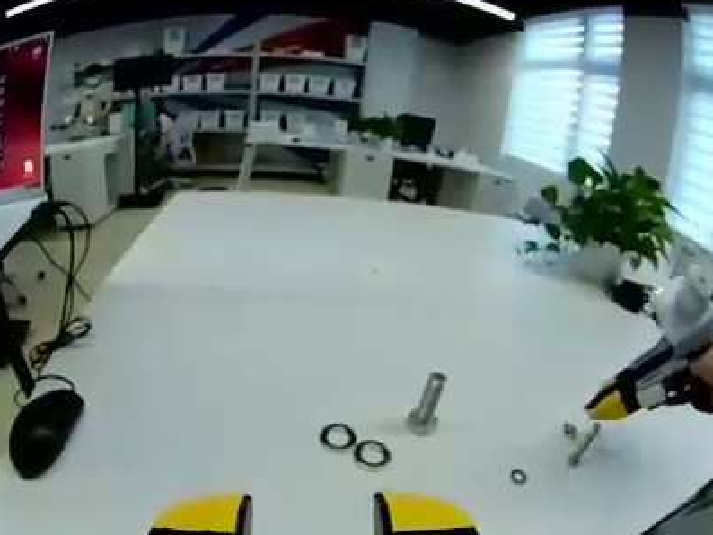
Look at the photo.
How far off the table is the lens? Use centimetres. 29.1 centimetres
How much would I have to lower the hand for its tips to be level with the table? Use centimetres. 18.1 centimetres
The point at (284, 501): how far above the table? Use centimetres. 0.0 centimetres
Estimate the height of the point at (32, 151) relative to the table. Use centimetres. 25.4 centimetres
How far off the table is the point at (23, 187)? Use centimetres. 20.6 centimetres
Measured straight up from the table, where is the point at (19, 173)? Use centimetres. 22.6 centimetres
